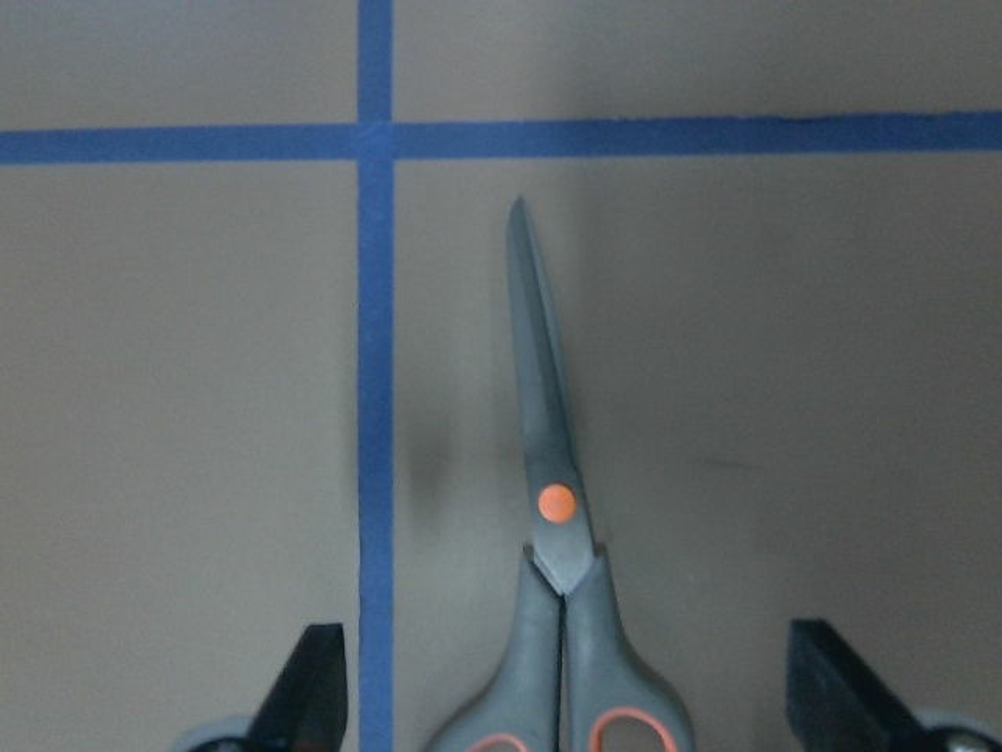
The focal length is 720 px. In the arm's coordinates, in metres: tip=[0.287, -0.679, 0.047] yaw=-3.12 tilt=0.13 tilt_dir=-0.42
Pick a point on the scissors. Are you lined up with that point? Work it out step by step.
Scissors: pixel (551, 519)
Spot straight below the gripper: (567, 586)
Gap right in the picture ≈ -0.004 m
Gap up in the picture ≈ 0.018 m
Picture right, in the arm's axes = (cos(yaw), sin(yaw)) = (cos(-3.12), sin(-3.12)) = (-1.000, -0.022)
Picture up, in the arm's axes = (-sin(yaw), cos(yaw)) = (0.022, -1.000)
Move = gap right × picture right + gap up × picture up = -0.004 × (-1.000, -0.022) + 0.018 × (0.022, -1.000) = (0.004, -0.018) m
Target = tip + move = (0.287, -0.679) + (0.004, -0.018) = (0.291, -0.697) m
Distance to move = √(0.004² + (-0.018)²) = 0.018 m
Lined up (within 0.02 m)? 0.018 < 0.02, so yes
